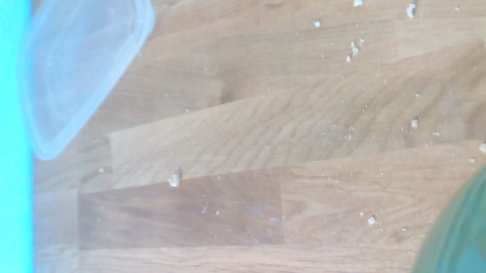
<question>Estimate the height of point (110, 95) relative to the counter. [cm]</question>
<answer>0.0</answer>
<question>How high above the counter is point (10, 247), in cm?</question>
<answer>2.3</answer>
